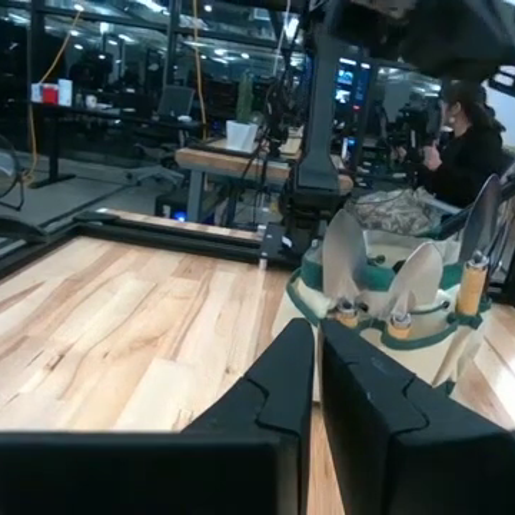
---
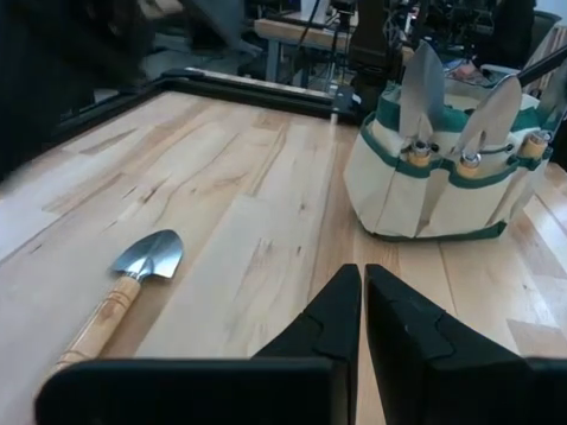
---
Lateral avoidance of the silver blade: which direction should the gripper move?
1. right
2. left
1
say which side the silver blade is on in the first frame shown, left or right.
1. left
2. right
2
